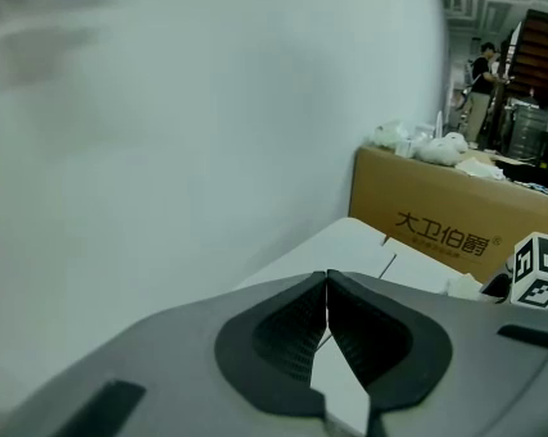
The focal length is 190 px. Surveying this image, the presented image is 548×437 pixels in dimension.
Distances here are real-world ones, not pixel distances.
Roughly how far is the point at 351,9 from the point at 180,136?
2.028ft

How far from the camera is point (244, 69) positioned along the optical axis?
29.4 centimetres

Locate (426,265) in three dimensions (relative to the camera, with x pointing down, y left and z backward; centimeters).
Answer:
(12.9, -34.5, -37.2)

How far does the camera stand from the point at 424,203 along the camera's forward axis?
532 mm

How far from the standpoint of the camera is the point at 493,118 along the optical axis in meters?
1.886

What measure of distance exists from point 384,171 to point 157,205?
26.39 inches

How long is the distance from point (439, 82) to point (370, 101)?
100.68 inches

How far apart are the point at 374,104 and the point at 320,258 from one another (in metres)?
0.668

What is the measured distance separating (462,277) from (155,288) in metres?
0.645

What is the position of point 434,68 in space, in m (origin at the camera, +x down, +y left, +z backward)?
(-1.584, -1.691, -1.222)

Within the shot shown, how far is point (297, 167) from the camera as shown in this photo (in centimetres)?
49.9

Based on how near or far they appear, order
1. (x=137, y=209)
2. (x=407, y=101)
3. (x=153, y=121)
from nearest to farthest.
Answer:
(x=153, y=121) < (x=137, y=209) < (x=407, y=101)

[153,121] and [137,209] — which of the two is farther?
[137,209]

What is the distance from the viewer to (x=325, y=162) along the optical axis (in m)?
0.568

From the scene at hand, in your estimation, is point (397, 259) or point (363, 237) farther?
point (363, 237)

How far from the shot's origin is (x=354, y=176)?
71.3 centimetres

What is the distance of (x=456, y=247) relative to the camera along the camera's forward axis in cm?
50.2

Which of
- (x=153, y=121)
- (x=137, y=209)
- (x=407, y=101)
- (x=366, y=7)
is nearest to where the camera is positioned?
(x=153, y=121)

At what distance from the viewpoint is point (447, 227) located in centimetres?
50.0

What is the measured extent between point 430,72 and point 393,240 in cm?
203.9

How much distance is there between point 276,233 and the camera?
555 millimetres

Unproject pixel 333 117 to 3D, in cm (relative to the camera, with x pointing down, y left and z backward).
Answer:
(-30.2, -17.0, -50.7)
